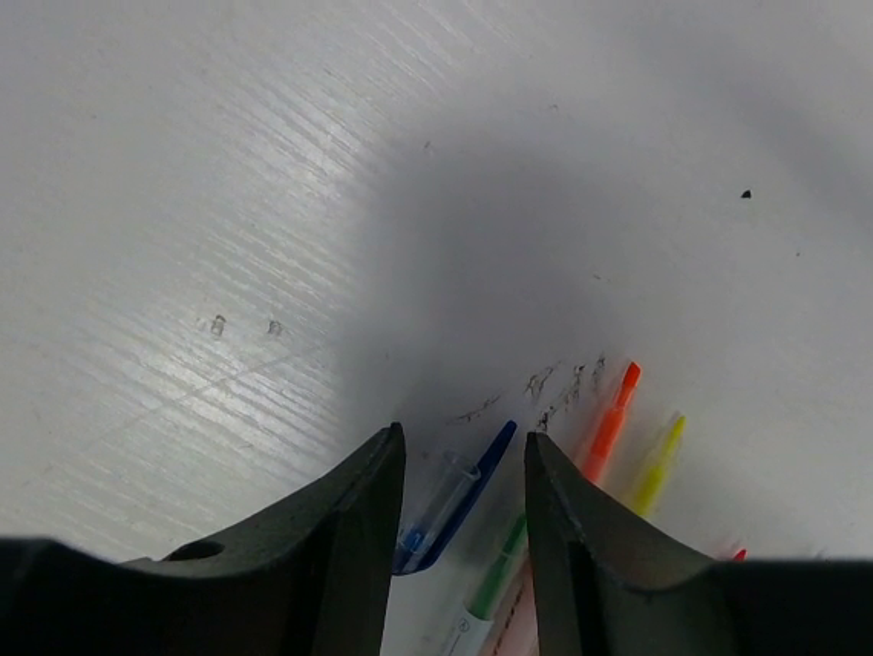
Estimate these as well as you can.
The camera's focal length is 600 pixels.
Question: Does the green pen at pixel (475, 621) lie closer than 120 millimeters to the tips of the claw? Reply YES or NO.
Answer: YES.

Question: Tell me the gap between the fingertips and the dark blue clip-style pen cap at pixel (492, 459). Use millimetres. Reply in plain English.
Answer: About 10 millimeters from the dark blue clip-style pen cap at pixel (492, 459).

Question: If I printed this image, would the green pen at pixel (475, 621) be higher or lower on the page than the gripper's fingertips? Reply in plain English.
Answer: The green pen at pixel (475, 621) is lower in the image.

